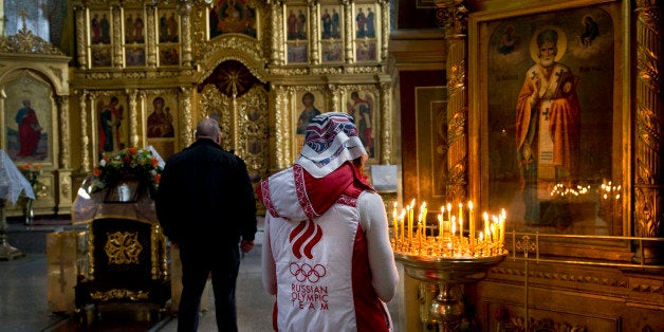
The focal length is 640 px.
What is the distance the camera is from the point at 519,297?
4000mm

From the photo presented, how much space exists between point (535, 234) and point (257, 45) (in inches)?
465

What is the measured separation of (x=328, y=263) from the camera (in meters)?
2.32

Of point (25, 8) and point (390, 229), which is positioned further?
point (25, 8)

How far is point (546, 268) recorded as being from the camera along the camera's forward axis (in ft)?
12.7

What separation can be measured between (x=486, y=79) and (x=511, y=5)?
1.54 feet

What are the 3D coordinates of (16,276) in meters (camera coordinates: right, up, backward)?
(-3.89, -1.36, -7.91)

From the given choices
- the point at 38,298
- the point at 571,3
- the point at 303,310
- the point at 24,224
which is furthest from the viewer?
the point at 24,224

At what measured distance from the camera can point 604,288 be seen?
3.66 meters

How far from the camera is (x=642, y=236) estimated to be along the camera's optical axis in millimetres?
3434

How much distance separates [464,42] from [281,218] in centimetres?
215

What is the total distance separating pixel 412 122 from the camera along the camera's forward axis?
14.5 feet

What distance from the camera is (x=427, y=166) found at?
174 inches

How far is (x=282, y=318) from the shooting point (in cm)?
248

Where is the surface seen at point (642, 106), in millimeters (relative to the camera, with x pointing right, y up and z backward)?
(1641, 316, -3395)

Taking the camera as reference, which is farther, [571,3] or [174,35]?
[174,35]

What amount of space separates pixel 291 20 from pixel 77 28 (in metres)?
4.92

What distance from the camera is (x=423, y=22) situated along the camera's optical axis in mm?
4395

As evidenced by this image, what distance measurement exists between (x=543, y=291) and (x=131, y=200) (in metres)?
3.49

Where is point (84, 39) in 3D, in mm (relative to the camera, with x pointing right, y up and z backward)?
(-5707, 2908, -14773)

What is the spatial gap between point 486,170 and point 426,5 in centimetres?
121

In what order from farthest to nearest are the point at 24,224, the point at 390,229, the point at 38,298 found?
the point at 24,224 > the point at 390,229 > the point at 38,298
